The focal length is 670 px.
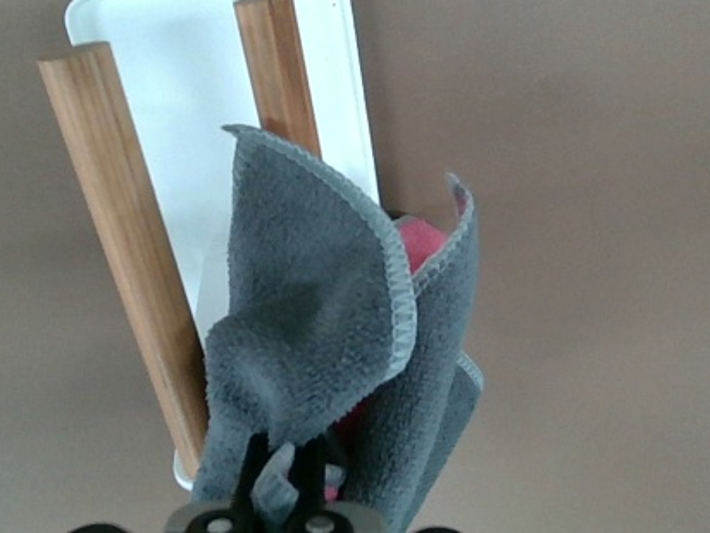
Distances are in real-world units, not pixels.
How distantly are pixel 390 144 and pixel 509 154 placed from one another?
0.054m

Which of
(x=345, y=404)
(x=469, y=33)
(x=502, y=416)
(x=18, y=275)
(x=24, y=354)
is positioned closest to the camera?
(x=345, y=404)

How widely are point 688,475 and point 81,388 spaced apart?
1.168 feet

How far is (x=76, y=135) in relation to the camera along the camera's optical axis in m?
0.132

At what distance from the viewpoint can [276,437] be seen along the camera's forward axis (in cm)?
14.2

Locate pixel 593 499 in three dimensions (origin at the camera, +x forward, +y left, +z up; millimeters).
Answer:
(421, -145, -141)

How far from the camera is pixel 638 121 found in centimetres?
29.8

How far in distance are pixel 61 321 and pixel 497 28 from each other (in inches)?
9.25

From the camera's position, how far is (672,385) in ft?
1.252

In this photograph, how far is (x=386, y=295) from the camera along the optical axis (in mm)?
144

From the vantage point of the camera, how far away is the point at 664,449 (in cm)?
40.7

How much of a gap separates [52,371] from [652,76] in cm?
30.9

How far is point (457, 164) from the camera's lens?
296 mm

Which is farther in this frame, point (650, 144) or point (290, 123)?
point (650, 144)

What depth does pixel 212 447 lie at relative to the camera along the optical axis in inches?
5.65

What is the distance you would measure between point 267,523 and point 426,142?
194 mm

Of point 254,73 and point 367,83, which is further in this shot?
point 367,83

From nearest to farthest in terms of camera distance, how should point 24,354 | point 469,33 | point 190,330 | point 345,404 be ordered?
point 345,404, point 190,330, point 469,33, point 24,354

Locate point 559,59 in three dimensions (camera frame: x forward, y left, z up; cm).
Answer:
(27.8, -8.6, 8.7)

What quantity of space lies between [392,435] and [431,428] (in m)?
0.011

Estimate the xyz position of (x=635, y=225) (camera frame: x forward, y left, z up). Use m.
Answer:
(0.325, -0.134, 0.020)

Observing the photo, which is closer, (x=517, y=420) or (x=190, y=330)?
(x=190, y=330)

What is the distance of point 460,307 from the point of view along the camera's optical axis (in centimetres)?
17.1
